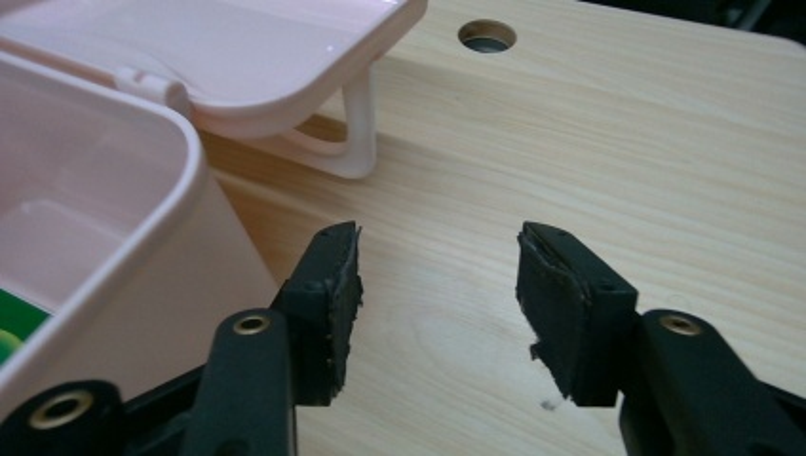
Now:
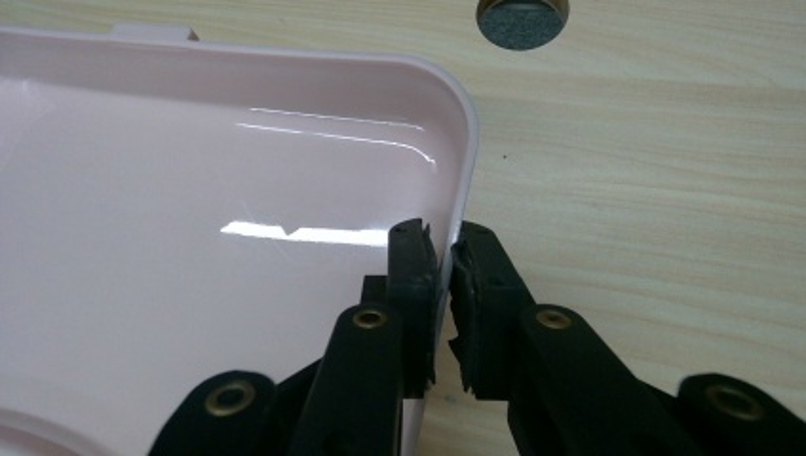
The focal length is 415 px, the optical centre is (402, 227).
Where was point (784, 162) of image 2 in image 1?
[630, 131]
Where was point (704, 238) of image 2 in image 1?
[576, 159]
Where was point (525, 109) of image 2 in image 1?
[476, 78]
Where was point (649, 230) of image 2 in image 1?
[541, 149]
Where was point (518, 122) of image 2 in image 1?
[469, 84]
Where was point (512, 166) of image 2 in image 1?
[460, 103]
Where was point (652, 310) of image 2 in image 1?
[535, 191]
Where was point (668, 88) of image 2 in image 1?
[568, 85]
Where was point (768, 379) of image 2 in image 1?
[604, 238]
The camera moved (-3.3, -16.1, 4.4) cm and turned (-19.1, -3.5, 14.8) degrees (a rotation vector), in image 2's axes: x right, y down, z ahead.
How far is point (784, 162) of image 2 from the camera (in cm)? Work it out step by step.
Same point in image 1: (630, 131)
Lens distortion: small
Corrected for the turn = (630, 131) rotated by (19.1, 3.5, -14.8) degrees = (650, -117)
Parallax in y = -117 - 162 = -279 px
Pixels from centre = -117 - 227 = -344 px
Depth = (focal length * move down - pixels from centre * move ahead) / parallax = (415 * (-16.1) - (-344) * 4.4) / (-279) = (-6681.5 - (-1513.6)) / (-279) = -5167.9 / (-279) = 18.5 cm
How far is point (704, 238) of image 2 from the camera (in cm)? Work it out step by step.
Same point in image 1: (576, 159)
Lens distortion: small
Corrected for the turn = (576, 159) rotated by (19.1, 3.5, -14.8) degrees = (587, -57)
Parallax in y = -57 - 238 = -295 px
Pixels from centre = -57 - 227 = -284 px
Depth = (focal length * move down - pixels from centre * move ahead) / parallax = (415 * (-16.1) - (-284) * 4.4) / (-295) = (-6681.5 - (-1249.6)) / (-295) = -5431.9 / (-295) = 18.4 cm
